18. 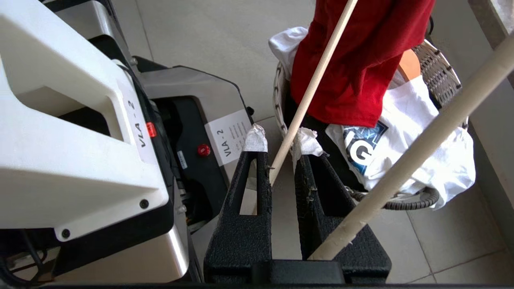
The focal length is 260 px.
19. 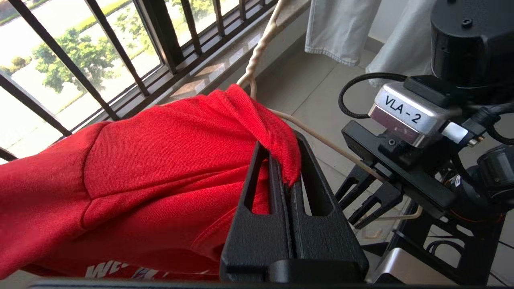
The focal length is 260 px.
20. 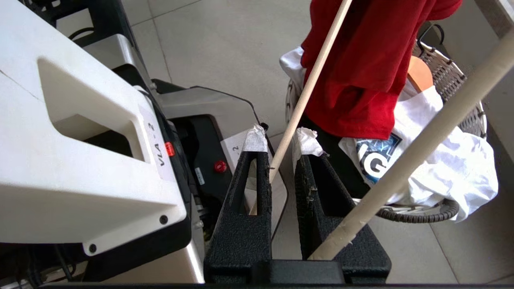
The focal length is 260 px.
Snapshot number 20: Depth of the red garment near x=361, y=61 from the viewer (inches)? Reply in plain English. The estimated depth of the red garment near x=361, y=61 from the camera is 15 in.
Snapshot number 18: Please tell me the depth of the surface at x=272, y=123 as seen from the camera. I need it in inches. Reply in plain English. In camera coordinates, the surface at x=272, y=123 has a depth of 33 in.
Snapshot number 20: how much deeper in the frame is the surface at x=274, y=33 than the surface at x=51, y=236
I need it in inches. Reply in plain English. Subtracting the depth of the surface at x=51, y=236 from that of the surface at x=274, y=33 gives 28 in.
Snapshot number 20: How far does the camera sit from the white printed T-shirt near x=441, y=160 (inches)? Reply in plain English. The white printed T-shirt near x=441, y=160 has a depth from the camera of 18 in.
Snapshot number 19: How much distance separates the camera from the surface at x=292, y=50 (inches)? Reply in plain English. The surface at x=292, y=50 has a depth from the camera of 58 in.
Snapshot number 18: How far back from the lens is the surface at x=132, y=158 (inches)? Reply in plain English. The camera depth at the surface at x=132, y=158 is 10 in.
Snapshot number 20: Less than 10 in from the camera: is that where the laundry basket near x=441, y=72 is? No.
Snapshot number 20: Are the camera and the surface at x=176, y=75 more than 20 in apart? Yes.
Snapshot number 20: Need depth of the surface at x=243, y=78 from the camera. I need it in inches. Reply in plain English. As far as I can tell, the surface at x=243, y=78 is 36 in from the camera.
